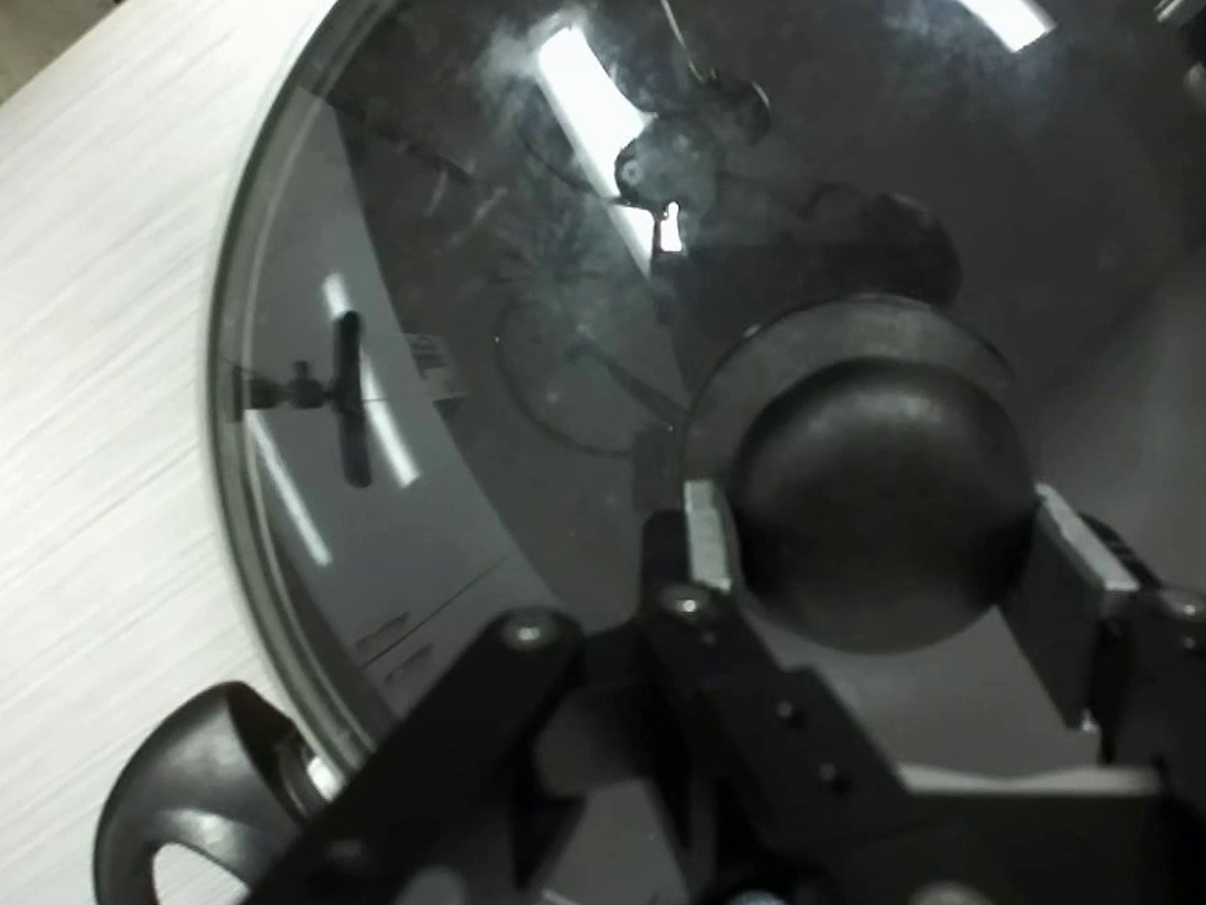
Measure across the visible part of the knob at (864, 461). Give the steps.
True size ≈ 5.9 cm
Edges: (796, 312), (945, 639)
Size in pixels = √((945 − 796)² + (639 − 312)²) = 359 px
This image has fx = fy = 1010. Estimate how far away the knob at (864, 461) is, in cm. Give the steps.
Distance = focal length × true size / size in pixels = 1010 × 5.9 / 359 = 16.6 cm
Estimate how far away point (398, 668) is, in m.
0.235
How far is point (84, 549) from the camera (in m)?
0.320
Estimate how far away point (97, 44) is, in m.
0.286
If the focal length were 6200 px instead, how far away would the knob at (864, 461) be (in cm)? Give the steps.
Distance = focal length × true size / size in pixels = 6200 × 5.9 / 359 = 101.9 cm
